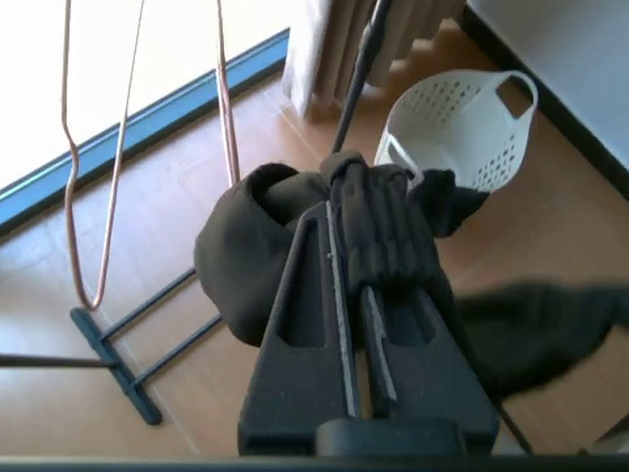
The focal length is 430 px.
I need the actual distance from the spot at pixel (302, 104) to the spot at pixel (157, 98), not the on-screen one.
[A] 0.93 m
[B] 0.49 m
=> [B]
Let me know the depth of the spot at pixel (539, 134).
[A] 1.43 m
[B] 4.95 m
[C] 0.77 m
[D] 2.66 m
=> [A]
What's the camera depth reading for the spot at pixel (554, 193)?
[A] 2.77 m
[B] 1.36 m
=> [B]
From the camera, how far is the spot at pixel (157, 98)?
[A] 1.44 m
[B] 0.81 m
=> [A]
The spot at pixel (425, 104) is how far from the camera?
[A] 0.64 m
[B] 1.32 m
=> [B]
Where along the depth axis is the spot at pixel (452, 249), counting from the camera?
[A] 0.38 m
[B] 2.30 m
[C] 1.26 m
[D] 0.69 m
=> [C]
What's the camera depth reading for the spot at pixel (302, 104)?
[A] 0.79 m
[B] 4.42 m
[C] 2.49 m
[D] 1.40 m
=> [D]
